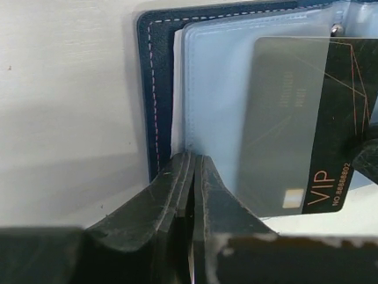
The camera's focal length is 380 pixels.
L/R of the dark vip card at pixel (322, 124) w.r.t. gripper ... right
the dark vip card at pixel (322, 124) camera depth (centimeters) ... 15.5
